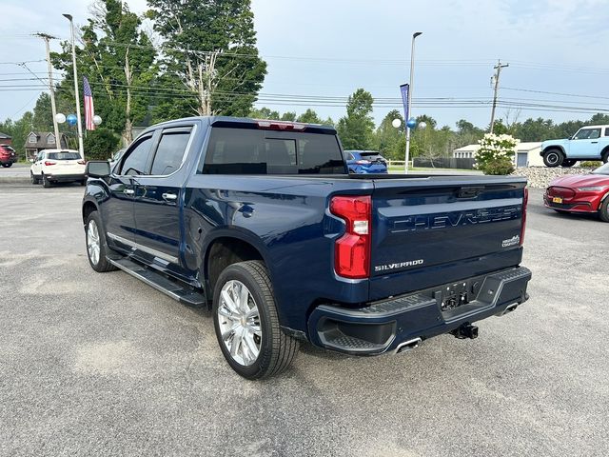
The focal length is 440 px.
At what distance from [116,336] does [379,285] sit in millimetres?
2613

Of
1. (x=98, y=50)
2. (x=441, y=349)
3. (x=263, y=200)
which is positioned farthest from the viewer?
(x=98, y=50)

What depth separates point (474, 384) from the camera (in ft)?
10.4

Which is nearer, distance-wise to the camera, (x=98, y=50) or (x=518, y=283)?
(x=518, y=283)

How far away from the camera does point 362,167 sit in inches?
828

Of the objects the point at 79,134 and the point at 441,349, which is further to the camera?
the point at 79,134

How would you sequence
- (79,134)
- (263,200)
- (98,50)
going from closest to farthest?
(263,200) < (79,134) < (98,50)

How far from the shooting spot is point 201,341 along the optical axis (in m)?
3.85

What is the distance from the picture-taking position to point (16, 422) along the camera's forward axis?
2627mm

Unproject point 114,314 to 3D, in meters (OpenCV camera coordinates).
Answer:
(-1.93, 0.87, 4.47)

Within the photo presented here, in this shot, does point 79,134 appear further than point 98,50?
No

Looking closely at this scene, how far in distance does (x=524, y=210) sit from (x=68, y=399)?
3.58 meters

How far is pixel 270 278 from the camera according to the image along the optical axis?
9.63 feet

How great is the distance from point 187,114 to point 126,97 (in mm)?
6417

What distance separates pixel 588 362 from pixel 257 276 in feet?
9.06

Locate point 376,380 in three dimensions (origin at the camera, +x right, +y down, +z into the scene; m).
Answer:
(0.52, 1.10, 3.20)

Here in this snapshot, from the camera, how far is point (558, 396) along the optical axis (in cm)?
301

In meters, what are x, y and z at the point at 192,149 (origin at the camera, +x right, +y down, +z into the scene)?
(-0.98, -0.70, 3.86)

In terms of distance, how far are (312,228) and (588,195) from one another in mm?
10666

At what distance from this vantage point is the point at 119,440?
97.3 inches

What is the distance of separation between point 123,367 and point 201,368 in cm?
59

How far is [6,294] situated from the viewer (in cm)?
512

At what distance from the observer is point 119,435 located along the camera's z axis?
99.0 inches
